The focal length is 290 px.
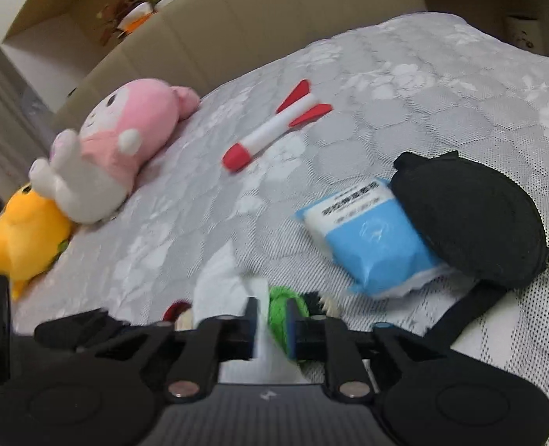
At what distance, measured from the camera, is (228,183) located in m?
0.389

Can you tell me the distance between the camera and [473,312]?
0.129m

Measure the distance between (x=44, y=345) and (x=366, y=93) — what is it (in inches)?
18.30

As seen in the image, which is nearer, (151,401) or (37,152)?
(151,401)

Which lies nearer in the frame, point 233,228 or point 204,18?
point 233,228

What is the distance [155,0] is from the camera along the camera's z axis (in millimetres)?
837

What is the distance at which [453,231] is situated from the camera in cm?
15.2

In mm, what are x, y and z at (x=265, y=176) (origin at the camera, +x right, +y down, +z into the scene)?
(-10, -57, 354)

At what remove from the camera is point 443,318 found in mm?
142

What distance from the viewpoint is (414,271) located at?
158 mm

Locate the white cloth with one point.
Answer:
[218,282]

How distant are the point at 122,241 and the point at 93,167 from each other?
165 mm

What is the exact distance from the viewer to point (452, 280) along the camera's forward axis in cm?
16.9

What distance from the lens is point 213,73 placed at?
781 mm

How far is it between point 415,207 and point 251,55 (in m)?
0.750

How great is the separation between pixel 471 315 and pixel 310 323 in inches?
4.14

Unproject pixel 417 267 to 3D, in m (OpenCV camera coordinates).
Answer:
(0.085, 0.026, 0.157)

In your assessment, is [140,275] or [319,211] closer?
[319,211]
